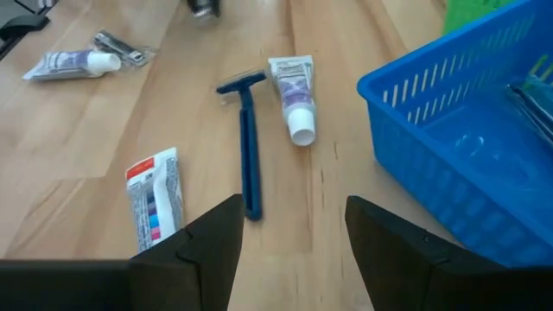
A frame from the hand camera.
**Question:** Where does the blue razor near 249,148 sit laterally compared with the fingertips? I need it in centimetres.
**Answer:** 2.7 left

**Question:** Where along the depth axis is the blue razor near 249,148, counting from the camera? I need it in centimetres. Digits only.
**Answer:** 18.4

